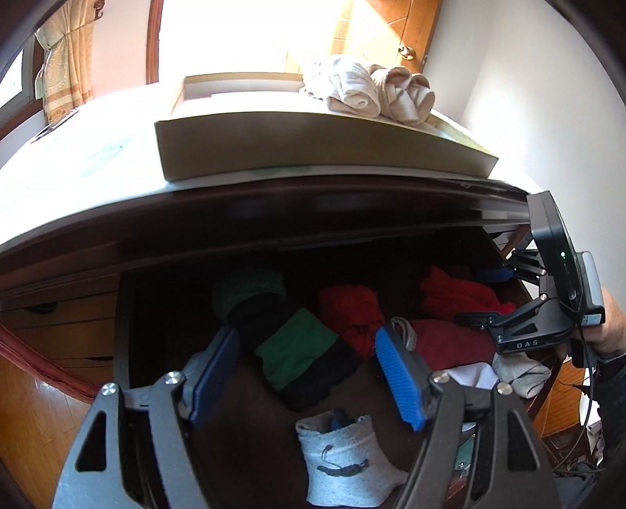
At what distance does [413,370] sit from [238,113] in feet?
0.404

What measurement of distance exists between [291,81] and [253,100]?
0.098 metres

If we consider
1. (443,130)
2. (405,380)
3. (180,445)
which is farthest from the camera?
(443,130)

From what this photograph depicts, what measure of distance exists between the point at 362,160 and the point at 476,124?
0.885 m

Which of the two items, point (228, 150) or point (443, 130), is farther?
point (443, 130)

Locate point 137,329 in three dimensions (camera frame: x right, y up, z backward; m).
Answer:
(-0.105, -0.038, -0.119)

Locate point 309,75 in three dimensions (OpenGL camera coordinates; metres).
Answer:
(0.005, 0.218, -0.207)

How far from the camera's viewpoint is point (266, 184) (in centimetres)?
10.7

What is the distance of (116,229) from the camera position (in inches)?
3.50

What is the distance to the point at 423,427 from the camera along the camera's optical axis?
0.171ft

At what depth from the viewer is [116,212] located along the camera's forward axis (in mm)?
83

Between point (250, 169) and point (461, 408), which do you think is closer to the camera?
point (461, 408)

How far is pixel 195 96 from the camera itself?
0.203m

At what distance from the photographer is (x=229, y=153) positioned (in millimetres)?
99

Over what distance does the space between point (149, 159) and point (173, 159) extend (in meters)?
0.032

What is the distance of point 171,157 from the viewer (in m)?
0.089

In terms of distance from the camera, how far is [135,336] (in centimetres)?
11.6

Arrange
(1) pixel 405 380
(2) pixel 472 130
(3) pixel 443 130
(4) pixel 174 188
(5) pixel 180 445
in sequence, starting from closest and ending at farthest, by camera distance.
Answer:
(5) pixel 180 445 < (1) pixel 405 380 < (4) pixel 174 188 < (3) pixel 443 130 < (2) pixel 472 130

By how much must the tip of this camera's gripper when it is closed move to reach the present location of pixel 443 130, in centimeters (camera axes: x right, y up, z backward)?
(16.1, 19.4, -8.0)

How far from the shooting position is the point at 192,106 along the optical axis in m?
0.175

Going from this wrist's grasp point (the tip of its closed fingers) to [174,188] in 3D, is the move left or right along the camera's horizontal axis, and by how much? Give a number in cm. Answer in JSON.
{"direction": "left", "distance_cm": 5.9}

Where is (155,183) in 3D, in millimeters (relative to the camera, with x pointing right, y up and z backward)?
(-70, 40, -92)

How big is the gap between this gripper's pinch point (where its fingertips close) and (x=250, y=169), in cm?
9.0

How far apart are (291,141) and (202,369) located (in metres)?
0.106

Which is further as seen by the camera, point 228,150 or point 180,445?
point 228,150

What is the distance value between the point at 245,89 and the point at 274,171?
22.0cm

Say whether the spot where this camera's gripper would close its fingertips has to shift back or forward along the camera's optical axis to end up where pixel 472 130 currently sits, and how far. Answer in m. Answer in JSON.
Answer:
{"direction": "forward", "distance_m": 0.487}
